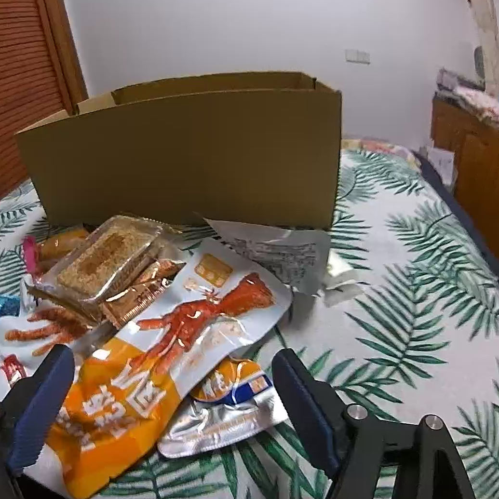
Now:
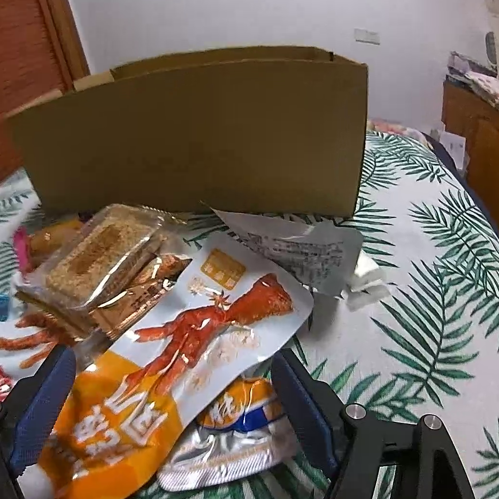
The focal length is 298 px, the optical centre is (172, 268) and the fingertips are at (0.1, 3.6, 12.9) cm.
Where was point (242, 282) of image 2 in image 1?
[230, 281]
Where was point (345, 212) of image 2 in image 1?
[325, 223]
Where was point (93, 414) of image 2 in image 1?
[100, 393]
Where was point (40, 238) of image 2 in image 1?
[50, 245]
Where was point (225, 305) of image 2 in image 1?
[215, 300]
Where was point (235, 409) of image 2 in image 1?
[224, 384]
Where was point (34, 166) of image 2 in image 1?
[41, 181]
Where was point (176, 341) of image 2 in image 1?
[173, 329]
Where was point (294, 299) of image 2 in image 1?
[274, 293]
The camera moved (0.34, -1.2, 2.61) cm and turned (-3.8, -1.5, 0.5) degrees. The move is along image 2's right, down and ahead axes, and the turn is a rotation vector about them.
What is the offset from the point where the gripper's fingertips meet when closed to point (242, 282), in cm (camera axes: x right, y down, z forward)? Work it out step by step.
In image 1: (230, 281)
Lens distortion: small
Without the rotation = (230, 281) rotated by (3.8, 1.5, -0.5) degrees = (238, 261)
Shift in y = 261 − 282 = -21 px
Pixels from centre = 261 − 268 = -7 px
Depth = (focal length × move down − pixels from centre × move ahead) / shift = (298 × (-1.2) − (-7) × 2.61) / (-21) = (-357.6 − (-18.27)) / (-21) = -339.33 / (-21) = 16.2 cm
Right of the camera = (x − centre x) × depth / focal length = (242 − 172) × 16.2 / 298 = 3.8 cm
Down from the camera = (y − centre y) × depth / focal length = (282 − 268) × 16.2 / 298 = 0.8 cm
From the fingertips = (right, down, depth) − fingertips = (3.8, 0.8, 16.2) − (0.1, 3.6, 12.9) = (3.7, -2.8, 3.3) cm
Between the fingers? no
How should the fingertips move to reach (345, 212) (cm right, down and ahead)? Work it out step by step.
In image 1: (325, 223)
Lens distortion: too large to triangulate
Depth ≈ 20.4 cm
Right of the camera ≈ 13.7 cm
Down from the camera ≈ -4.5 cm
From the fingertips = (right, down, depth) − fingertips = (13.7, -4.5, 20.4) − (0.1, 3.6, 12.9) = (13.6, -8.1, 7.5) cm
Between the fingers? no
